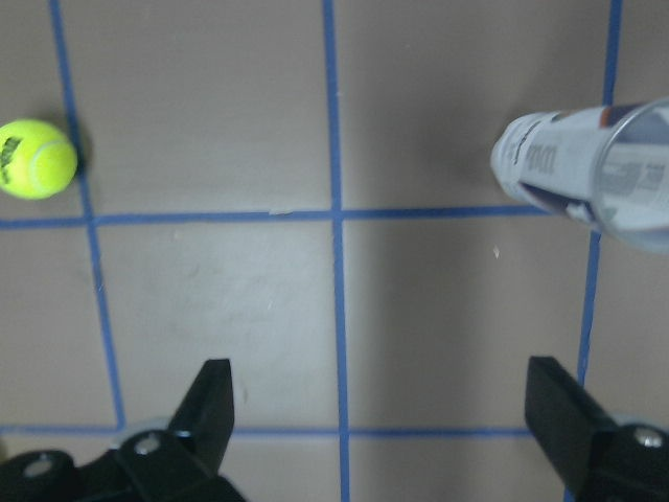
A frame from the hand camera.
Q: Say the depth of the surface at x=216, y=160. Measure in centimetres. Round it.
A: About 45 centimetres
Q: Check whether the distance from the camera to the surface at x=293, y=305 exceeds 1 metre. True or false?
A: False
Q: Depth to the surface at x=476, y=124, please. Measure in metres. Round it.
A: About 0.44 metres
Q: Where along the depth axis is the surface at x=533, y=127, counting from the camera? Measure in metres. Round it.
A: About 0.35 metres
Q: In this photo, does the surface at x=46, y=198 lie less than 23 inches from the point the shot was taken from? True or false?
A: True
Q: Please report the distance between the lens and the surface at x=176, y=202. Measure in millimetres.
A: About 462 millimetres
